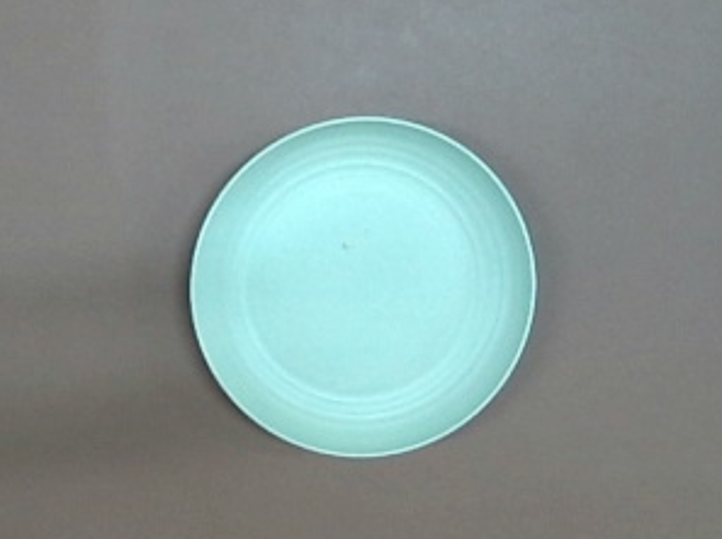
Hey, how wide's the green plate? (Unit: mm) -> 225 mm
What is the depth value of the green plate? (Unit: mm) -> 626 mm
